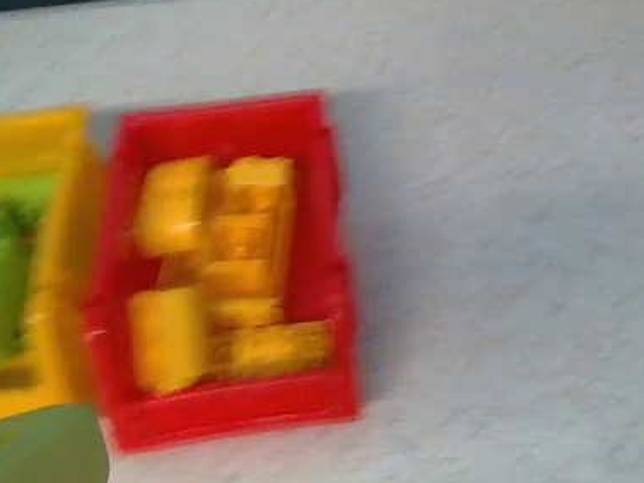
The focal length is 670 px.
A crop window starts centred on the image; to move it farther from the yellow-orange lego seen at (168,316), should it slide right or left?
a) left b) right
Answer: b
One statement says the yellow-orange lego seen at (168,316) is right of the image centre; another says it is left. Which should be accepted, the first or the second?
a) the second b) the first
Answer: a
